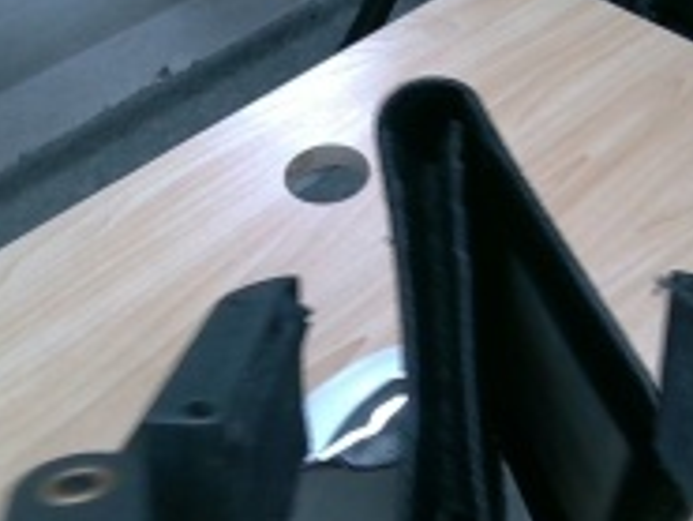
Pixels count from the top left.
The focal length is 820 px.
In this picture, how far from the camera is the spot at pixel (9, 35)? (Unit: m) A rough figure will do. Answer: ~1.68 m
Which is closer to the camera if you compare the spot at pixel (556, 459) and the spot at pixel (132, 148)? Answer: the spot at pixel (556, 459)
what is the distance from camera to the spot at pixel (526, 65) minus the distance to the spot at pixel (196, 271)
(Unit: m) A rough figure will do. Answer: ~0.09 m
